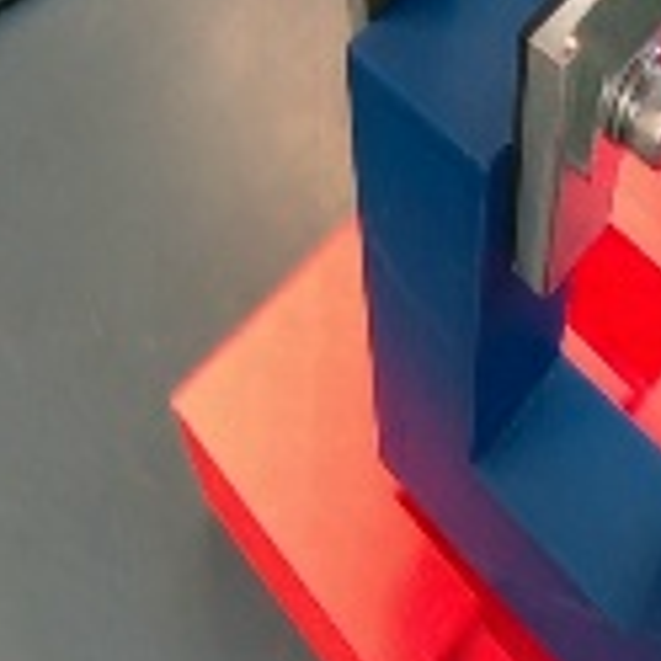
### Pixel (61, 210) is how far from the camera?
35.2 cm.

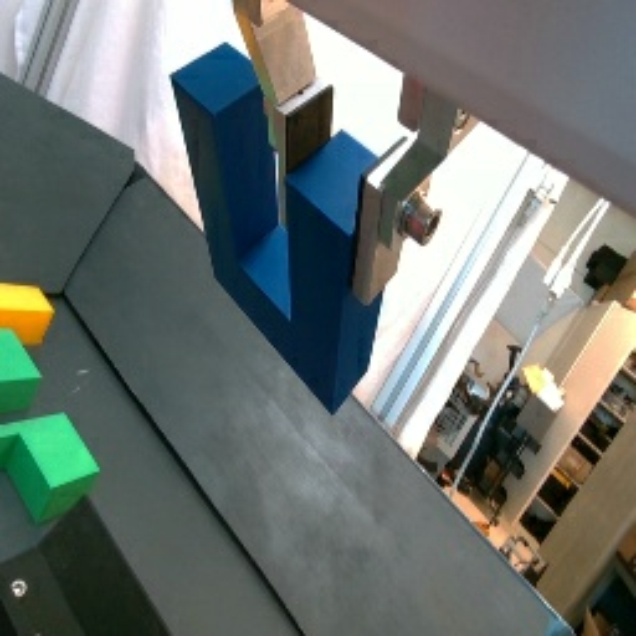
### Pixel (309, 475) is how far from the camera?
46.8 cm.

